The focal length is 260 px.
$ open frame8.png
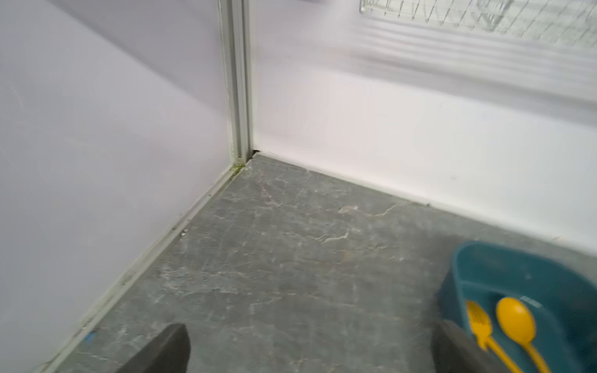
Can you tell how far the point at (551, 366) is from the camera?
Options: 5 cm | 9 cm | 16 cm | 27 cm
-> 27 cm
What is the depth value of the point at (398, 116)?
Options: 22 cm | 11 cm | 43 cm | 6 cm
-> 43 cm
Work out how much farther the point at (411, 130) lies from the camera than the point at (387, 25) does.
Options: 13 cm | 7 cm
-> 7 cm
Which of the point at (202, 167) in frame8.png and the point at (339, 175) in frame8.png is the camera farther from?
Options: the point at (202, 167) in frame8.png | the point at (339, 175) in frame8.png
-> the point at (339, 175) in frame8.png
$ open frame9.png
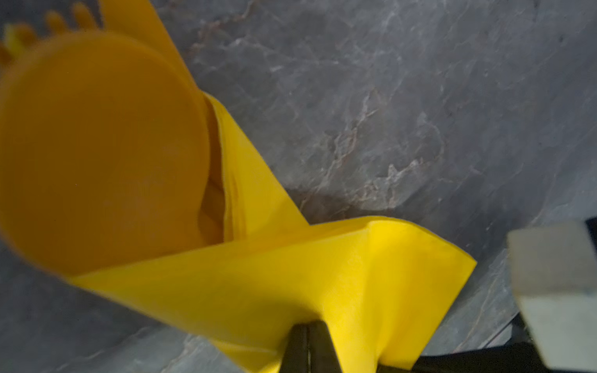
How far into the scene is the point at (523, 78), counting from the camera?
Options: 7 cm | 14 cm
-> 14 cm
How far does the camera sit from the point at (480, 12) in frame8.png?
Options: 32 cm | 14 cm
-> 32 cm
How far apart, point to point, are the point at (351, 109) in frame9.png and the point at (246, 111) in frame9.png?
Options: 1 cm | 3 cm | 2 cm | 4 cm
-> 4 cm
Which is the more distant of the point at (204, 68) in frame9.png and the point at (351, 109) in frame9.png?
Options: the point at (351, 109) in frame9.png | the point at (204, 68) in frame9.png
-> the point at (351, 109) in frame9.png
